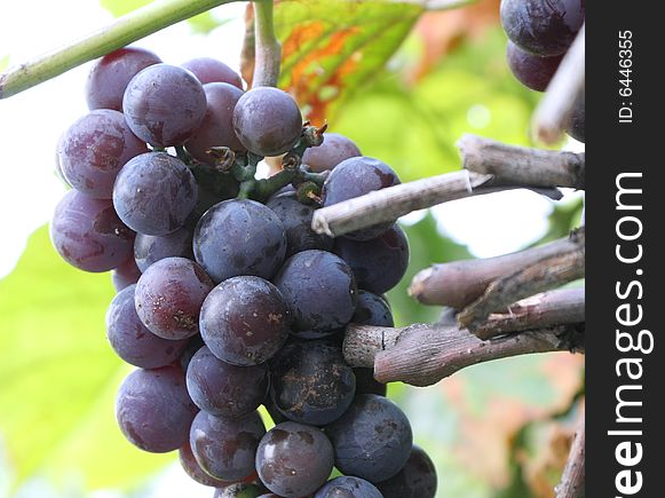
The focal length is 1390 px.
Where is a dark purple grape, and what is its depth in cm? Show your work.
Location: (239, 240)
Endpoints: (194, 239), (286, 242)
Span in the image = sqrt((286 - 194)^2 + (242 - 239)^2) = 92 px
True span ≈ 2.0 cm
Depth = focal length * true span / span in the image = 1390 * 2.0 / 92 = 30.2 cm
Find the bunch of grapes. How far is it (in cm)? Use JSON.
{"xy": [252, 332], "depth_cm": 28.4}
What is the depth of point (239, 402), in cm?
30.0
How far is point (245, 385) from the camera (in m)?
0.30
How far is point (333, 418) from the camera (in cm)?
30.3
